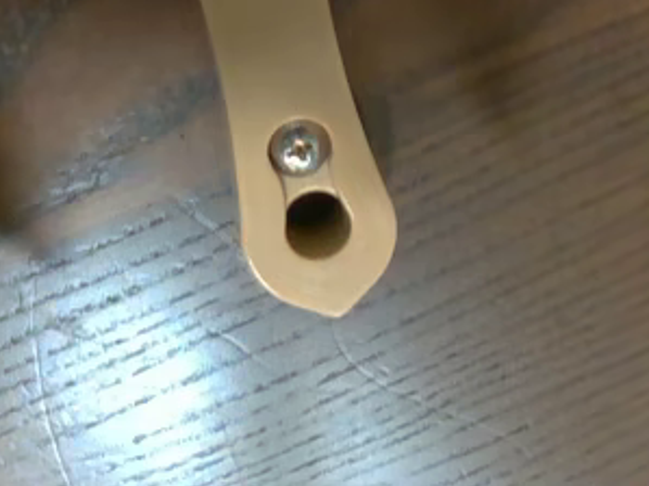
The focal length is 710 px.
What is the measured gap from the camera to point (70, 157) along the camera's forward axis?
11.5cm

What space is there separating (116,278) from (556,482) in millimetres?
109

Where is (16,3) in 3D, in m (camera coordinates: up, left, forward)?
(0.036, 0.046, 0.105)

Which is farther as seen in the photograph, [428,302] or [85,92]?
[428,302]

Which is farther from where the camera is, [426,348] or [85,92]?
[426,348]

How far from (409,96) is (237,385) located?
64mm

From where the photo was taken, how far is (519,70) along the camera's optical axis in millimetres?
121

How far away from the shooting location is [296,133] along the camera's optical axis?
0.345 feet

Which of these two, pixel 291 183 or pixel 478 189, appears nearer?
pixel 291 183

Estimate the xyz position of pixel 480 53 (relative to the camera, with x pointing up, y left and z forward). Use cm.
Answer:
(3.2, -2.6, 11.8)

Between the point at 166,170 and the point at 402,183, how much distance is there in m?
0.041

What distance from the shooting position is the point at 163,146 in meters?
0.117

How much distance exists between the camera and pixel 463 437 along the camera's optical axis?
151mm

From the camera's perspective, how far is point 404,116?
12.1 centimetres

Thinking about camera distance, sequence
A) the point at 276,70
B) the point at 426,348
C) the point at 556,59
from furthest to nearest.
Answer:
the point at 426,348, the point at 556,59, the point at 276,70

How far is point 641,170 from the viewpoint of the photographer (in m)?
0.132

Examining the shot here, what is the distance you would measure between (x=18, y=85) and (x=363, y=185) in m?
0.056

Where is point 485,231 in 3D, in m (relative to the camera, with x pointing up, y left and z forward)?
(0.002, -0.030, 0.132)

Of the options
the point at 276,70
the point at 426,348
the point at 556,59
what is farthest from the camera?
the point at 426,348

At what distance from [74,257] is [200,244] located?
22 millimetres

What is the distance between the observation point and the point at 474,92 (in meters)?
0.121

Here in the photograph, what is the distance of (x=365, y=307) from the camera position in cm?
13.5

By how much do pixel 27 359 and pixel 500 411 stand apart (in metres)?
0.096
